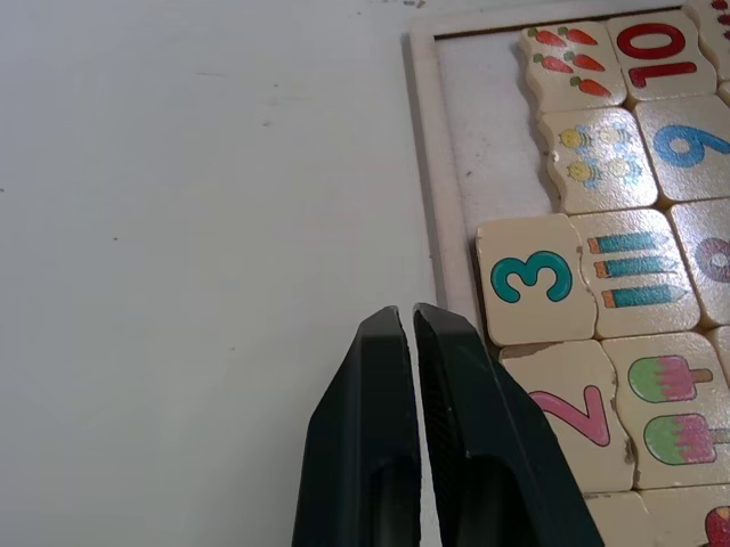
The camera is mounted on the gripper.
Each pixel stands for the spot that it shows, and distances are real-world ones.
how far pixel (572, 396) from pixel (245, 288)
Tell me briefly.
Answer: Just about 9.3cm.
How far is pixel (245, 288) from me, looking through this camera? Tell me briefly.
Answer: Around 13.2cm.
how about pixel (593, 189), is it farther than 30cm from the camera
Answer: nope
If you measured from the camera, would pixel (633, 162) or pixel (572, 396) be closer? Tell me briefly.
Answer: pixel (572, 396)
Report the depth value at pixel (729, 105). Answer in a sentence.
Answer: The camera is 13.8cm from pixel (729, 105).
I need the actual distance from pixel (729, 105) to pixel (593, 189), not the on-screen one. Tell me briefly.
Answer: 5.5cm or so.
